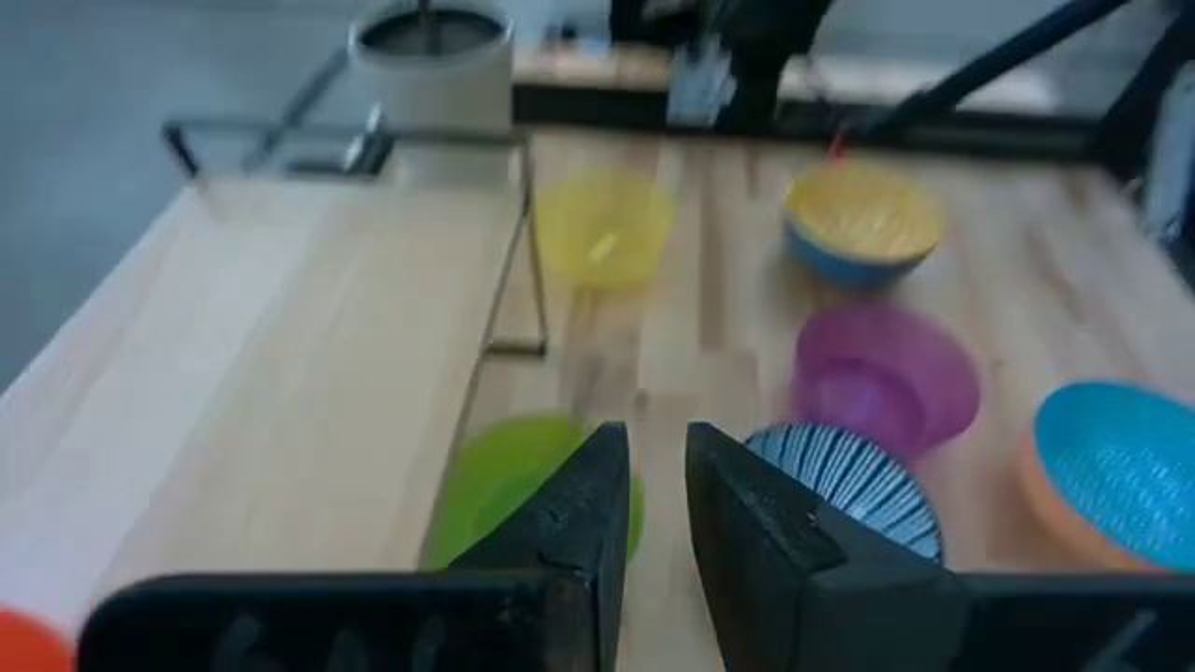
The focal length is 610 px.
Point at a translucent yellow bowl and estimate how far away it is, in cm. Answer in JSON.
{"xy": [604, 211], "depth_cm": 56.7}
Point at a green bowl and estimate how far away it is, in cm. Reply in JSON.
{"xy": [520, 448], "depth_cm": 38.2}
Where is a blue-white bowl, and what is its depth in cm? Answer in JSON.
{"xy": [841, 465], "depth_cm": 35.4}
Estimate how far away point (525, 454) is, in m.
0.39
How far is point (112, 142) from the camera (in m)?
2.07
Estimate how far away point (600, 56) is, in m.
0.74
